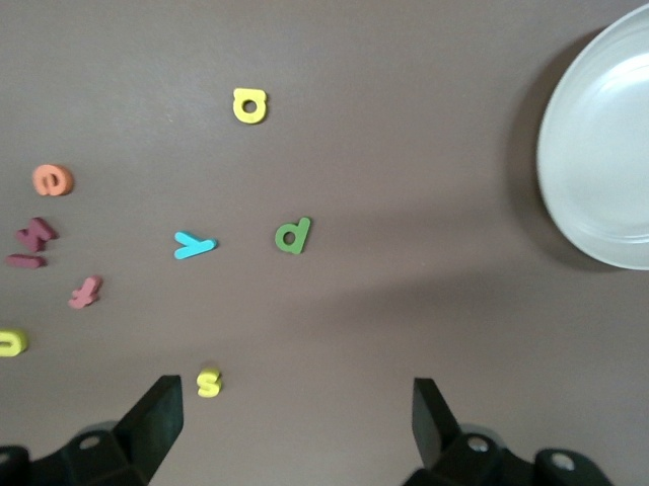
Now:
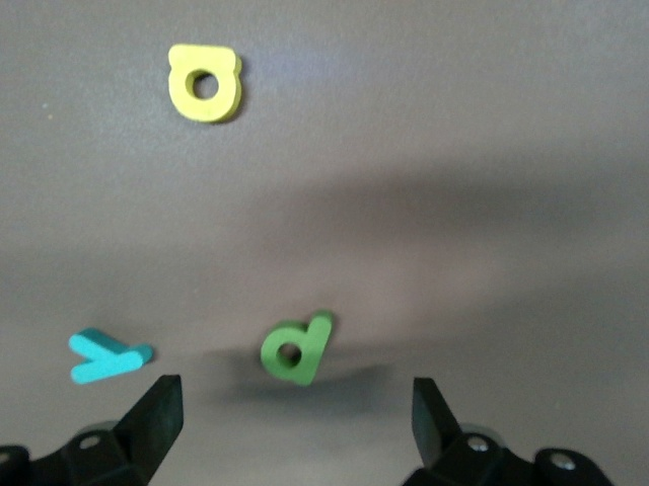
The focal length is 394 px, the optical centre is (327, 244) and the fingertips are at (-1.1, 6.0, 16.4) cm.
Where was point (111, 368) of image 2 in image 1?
[196, 249]
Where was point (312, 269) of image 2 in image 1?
[300, 195]
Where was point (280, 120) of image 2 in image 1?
[284, 123]
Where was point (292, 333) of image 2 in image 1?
[290, 226]
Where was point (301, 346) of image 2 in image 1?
[295, 233]
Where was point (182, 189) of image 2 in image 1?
[236, 156]
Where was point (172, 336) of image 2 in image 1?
[229, 232]
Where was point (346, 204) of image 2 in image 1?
[316, 162]
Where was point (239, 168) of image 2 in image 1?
[265, 145]
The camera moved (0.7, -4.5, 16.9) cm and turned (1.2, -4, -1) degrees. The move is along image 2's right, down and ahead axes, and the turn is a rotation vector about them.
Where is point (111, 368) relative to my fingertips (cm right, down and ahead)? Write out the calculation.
In image 1: (196, 249)
Lens distortion: small
Without the rotation = (196, 249) rotated by (-1.2, 4, 1) degrees = (226, 255)
Shift in x = 226 - 111 = 115 px
Pixels from centre = 226 - 327 = -101 px
Depth = (focal length * move right - pixels from centre * move ahead) / shift = (394 * 0.7 - (-101) * 16.9) / 115 = (275.8 - (-1706.9)) / 115 = 1982.7 / 115 = 17.2 cm
Right of the camera = (x - centre x) * depth / focal length = (111 - 327) * 17.2 / 394 = -9.4 cm
Down from the camera = (y - centre y) * depth / focal length = (368 - 244) * 17.2 / 394 = 5.4 cm
Offset = (right, down, depth) - fingertips = (-9.4, 5.4, 17.2) - (-1.1, 6.0, 16.4) = (-8.3, -0.6, 0.8) cm
Is that point where the fingertips would close? no
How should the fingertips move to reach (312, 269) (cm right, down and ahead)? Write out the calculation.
In image 1: (300, 195)
Lens distortion: small
Without the rotation = (300, 195) rotated by (-1.2, 4, 1) degrees = (328, 203)
Shift in y = 203 - 269 = -66 px
Pixels from centre = 203 - 244 = -41 px
Depth = (focal length * move down - pixels from centre * move ahead) / shift = (394 * (-4.5) - (-41) * 16.9) / (-66) = (-1773 - (-692.9)) / (-66) = -1080.1 / (-66) = 16.4 cm
Right of the camera = (x - centre x) * depth / focal length = (312 - 327) * 16.4 / 394 = -0.6 cm
Down from the camera = (y - centre y) * depth / focal length = (269 - 244) * 16.4 / 394 = 1.0 cm
Offset = (right, down, depth) - fingertips = (-0.6, 1.0, 16.4) - (-1.1, 6.0, 16.4) = (0.5, -5.0, 0.0) cm
Is that point where the fingertips would close? no
